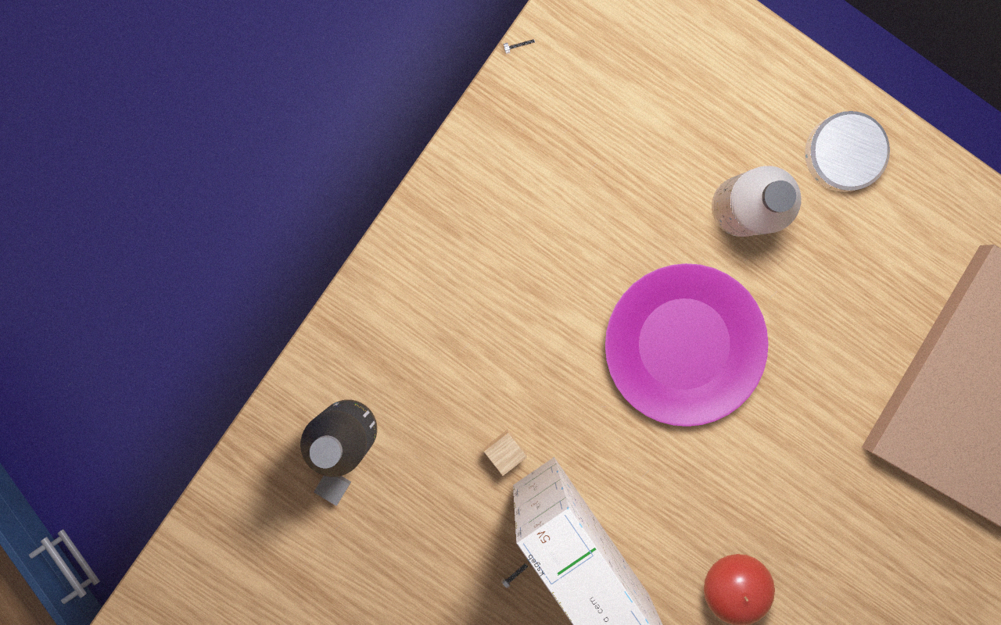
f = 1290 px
* **camera range to the plate at [687, 344] (m):** 1.42
* **distance from camera to the spot at pixel [676, 515] (m):** 1.43
* **Euclidean the spot at pixel [127, 241]–the plate at [687, 344] (m):** 1.07
* **estimated depth of the spot at pixel [648, 340] (m):** 1.42
